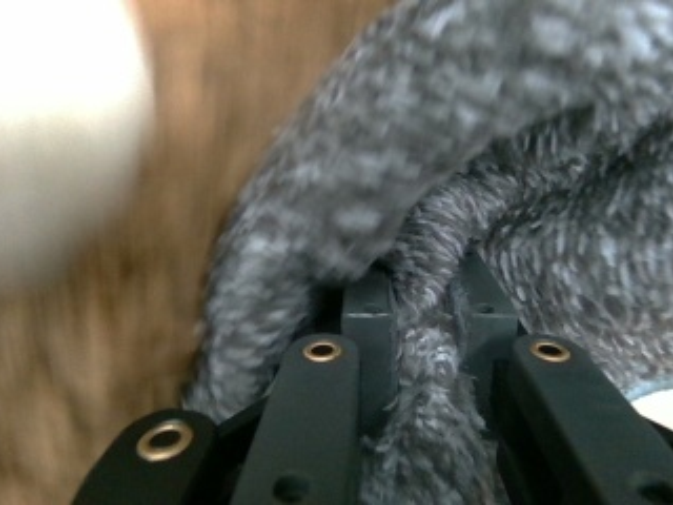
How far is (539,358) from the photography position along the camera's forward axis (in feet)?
0.224

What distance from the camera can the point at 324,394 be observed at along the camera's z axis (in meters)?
0.064

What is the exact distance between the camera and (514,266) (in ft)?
0.339

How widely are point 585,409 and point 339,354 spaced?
1.40 inches

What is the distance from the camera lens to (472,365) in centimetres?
8.1

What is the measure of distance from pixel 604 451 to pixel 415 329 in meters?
0.042

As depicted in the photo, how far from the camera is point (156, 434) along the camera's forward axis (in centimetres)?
6.2

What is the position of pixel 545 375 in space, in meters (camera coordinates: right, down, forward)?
(0.031, 0.018, 0.065)

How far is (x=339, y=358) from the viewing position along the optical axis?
0.071m

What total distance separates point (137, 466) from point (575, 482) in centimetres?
5.1

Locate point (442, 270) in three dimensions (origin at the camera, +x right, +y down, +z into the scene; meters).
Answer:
(0.022, 0.004, 0.093)

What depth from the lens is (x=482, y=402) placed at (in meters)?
0.081

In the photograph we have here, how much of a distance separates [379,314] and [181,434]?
0.036 m

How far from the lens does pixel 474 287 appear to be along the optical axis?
3.41 inches
